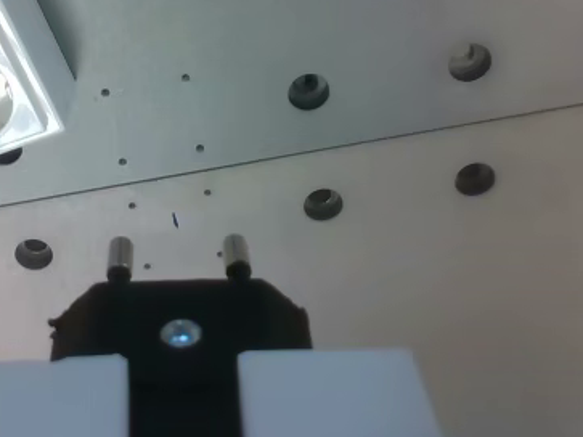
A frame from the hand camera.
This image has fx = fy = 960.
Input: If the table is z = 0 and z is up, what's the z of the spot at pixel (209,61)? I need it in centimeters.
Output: 0.0cm
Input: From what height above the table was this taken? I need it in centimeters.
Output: 38.3cm
